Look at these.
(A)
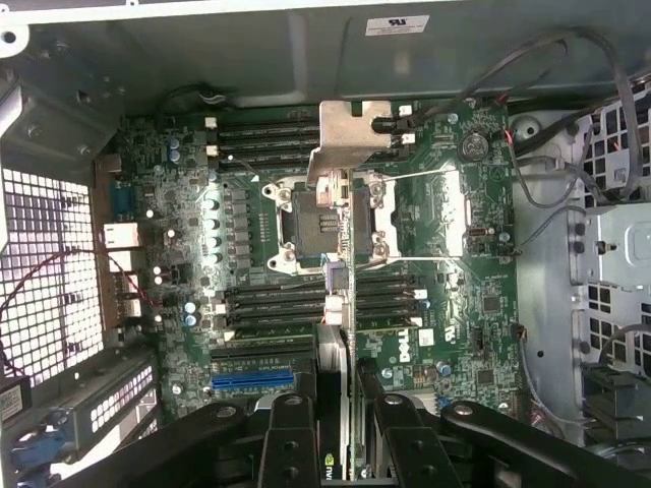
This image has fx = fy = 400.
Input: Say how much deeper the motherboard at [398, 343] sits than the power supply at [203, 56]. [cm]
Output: 9.1 centimetres
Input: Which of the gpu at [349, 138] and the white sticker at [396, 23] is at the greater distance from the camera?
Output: the white sticker
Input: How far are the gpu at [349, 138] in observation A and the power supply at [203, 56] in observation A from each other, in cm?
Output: 15.1 centimetres
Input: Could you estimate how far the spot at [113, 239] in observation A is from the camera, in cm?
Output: 27.8 centimetres
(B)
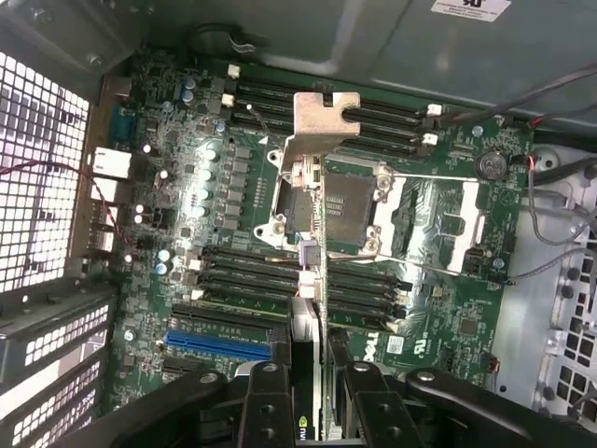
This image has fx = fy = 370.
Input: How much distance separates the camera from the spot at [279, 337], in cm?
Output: 13.7 centimetres
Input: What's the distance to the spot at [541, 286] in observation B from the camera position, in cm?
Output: 29.6 centimetres
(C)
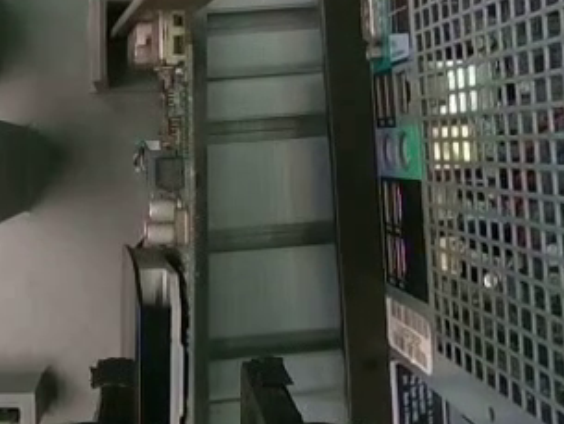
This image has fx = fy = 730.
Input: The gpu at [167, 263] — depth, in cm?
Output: 19.1 centimetres
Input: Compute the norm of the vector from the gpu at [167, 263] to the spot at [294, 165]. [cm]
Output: 9.4 centimetres
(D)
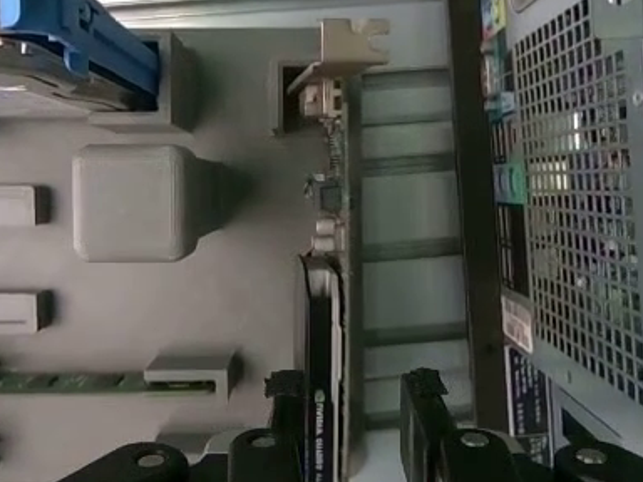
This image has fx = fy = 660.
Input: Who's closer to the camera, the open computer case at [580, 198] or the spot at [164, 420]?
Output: the open computer case at [580, 198]
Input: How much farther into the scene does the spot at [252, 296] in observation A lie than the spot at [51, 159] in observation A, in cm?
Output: 8.2 centimetres
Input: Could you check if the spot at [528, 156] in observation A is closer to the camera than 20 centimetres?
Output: nope
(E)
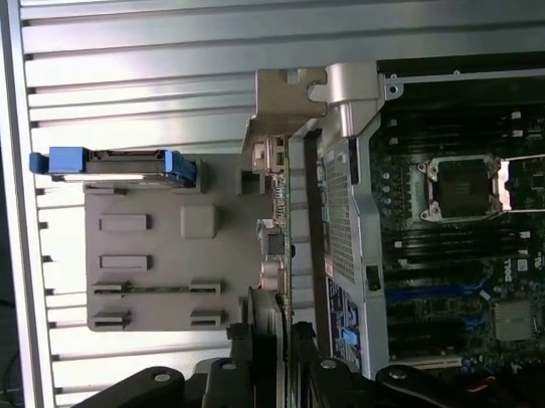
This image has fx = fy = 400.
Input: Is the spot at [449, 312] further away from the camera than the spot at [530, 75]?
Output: yep
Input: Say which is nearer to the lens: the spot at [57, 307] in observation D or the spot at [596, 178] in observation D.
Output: the spot at [596, 178] in observation D
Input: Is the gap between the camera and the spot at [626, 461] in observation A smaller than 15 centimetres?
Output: nope
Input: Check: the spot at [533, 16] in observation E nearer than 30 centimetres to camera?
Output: nope
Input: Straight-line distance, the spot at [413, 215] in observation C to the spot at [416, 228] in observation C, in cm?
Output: 0.4 centimetres
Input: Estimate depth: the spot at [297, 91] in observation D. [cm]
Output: 25.5 centimetres
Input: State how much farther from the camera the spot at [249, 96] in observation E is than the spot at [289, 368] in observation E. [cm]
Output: 33.8 centimetres
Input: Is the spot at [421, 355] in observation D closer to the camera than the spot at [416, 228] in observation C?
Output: nope
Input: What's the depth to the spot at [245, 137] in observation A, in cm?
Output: 30.2 centimetres
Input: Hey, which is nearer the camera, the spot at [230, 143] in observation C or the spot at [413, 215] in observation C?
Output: the spot at [413, 215] in observation C
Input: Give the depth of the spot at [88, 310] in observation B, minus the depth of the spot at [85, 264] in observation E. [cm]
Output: -22.5 centimetres
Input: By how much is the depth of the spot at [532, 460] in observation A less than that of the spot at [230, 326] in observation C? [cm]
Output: 19.1 centimetres
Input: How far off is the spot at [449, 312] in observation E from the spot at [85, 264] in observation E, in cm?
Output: 43.1 centimetres
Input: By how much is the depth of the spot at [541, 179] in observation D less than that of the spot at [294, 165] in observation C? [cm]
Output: 4.2 centimetres
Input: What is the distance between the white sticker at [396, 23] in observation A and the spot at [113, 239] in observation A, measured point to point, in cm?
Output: 22.6 centimetres
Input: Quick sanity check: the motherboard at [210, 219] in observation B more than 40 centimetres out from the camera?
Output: nope
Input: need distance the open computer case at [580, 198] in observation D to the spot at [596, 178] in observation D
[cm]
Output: 1.5 centimetres
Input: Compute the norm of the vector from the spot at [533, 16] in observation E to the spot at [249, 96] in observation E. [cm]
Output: 35.9 centimetres
